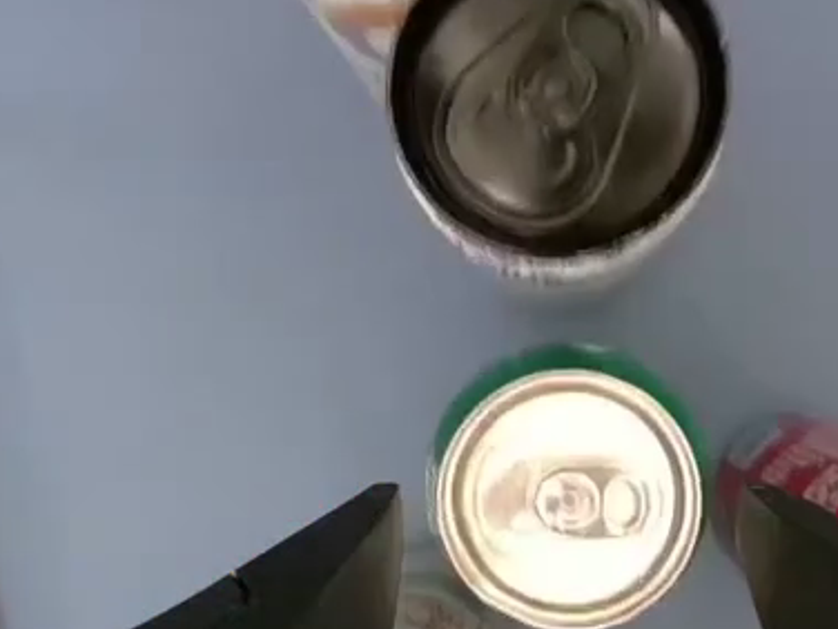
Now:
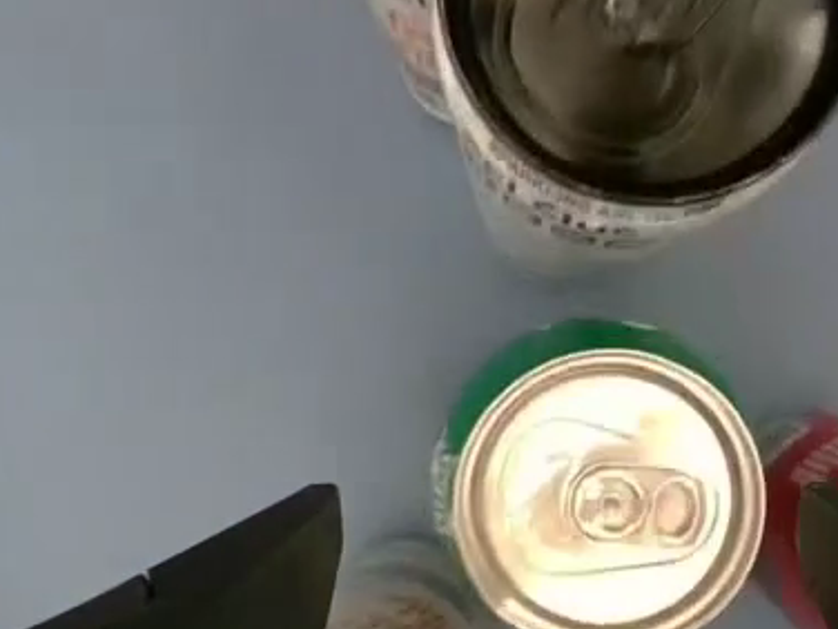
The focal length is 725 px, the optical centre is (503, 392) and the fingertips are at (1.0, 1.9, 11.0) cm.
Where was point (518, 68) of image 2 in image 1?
[454, 159]
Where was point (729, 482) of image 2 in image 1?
[672, 480]
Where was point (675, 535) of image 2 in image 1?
[625, 526]
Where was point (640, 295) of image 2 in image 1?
[613, 314]
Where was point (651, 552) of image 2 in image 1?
[606, 540]
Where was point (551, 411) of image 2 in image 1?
[516, 425]
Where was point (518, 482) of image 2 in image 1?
[490, 486]
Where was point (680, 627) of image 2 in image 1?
[635, 605]
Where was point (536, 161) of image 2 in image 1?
[474, 229]
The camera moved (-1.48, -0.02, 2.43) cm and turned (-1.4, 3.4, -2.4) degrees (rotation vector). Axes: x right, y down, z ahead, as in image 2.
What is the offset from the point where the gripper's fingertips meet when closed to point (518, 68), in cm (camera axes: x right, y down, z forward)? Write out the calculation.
Same point in image 1: (454, 159)
Lens distortion: small
With the camera's turn undone = (454, 159) rotated by (1.4, -3.4, 2.4) degrees = (420, 135)
Shift in x = 420 − 518 = -98 px
Pixels from centre = 420 − 503 = -83 px
Depth = (focal length × move right − pixels from centre × move ahead) ÷ shift = (725 × (-1.48) − (-83) × 2.43) ÷ (-98) = (-1073 − (-201.69)) ÷ (-98) = -871.31 ÷ (-98) = 8.9 cm
Right of the camera = (x − centre x) × depth ÷ focal length = (518 − 503) × 8.9 ÷ 725 = 0.2 cm
Down from the camera = (y − centre y) × depth ÷ focal length = (68 − 392) × 8.9 ÷ 725 = -4.0 cm
Offset = (right, down, depth) − fingertips = (0.2, -4.0, 8.9) − (1.0, 1.9, 11.0) = (-0.8, -5.9, -2.1) cm
Between the fingers? no
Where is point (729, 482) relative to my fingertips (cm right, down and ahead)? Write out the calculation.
Same point in image 1: (672, 480)
Lens distortion: small
With the camera's turn undone = (672, 480) rotated by (1.4, -3.4, 2.4) degrees = (623, 467)
Shift in x = 623 − 729 = -106 px
Pixels from centre = 623 − 503 = 120 px
Depth = (focal length × move right − pixels from centre × move ahead) ÷ shift = (725 × (-1.48) − 120 × 2.43) ÷ (-106) = (-1073 − 291.6) ÷ (-106) = -1364.6 ÷ (-106) = 12.9 cm
Right of the camera = (x − centre x) × depth ÷ focal length = (729 − 503) × 12.9 ÷ 725 = 4.0 cm
Down from the camera = (y − centre y) × depth ÷ focal length = (482 − 392) × 12.9 ÷ 725 = 1.6 cm
Offset = (right, down, depth) − fingertips = (4.0, 1.6, 12.9) − (1.0, 1.9, 11.0) = (3.0, -0.3, 1.9) cm
Between the fingers? no
